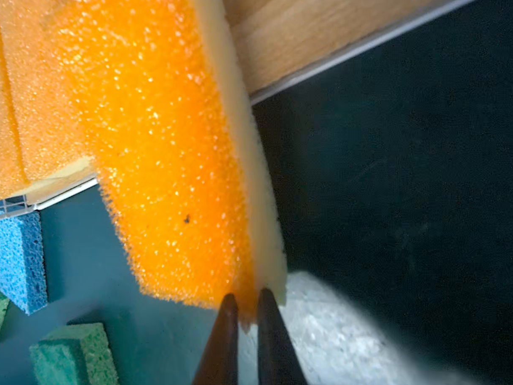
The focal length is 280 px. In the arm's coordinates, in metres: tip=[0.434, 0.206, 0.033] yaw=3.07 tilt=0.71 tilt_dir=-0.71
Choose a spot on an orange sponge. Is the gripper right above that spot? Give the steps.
Orange sponge: at (145, 55)
Where the gripper would land: (269, 288)
Offset right in the image ≈ -0.021 m
Offset up in the image ≈ 0.079 m
Image right, in the arm's axes = (cos(yaw), sin(yaw)) = (cos(3.07), sin(3.07)) = (-0.997, 0.072)
Image up, in the arm's axes = (-sin(yaw), cos(yaw)) = (-0.072, -0.997)
Move = offset right × image right + offset up × image up = -0.021 × (-0.997, 0.072) + 0.079 × (-0.072, -0.997) = (0.015, -0.080) m
Target = tip + move = (0.434, 0.206) + (0.015, -0.080) = (0.449, 0.126) m
Length of the move = √(0.015² + (-0.080)²) = 0.081 m
Lined up (within 0.02 m)? 0.081 ≥ 0.02, so no
